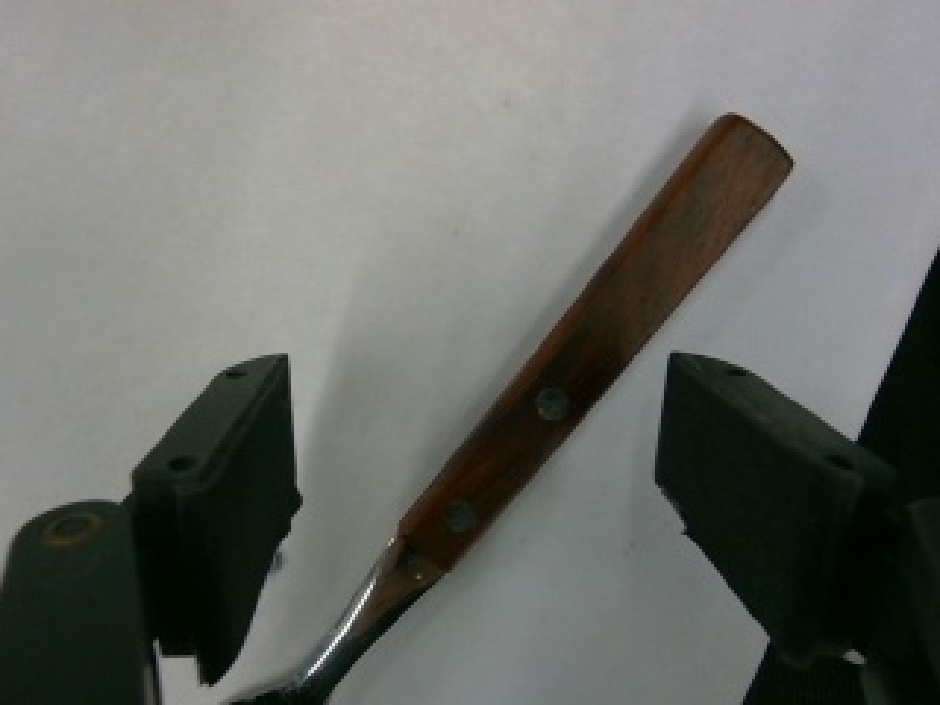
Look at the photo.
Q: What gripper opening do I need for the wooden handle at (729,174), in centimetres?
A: About 1.4 cm across.
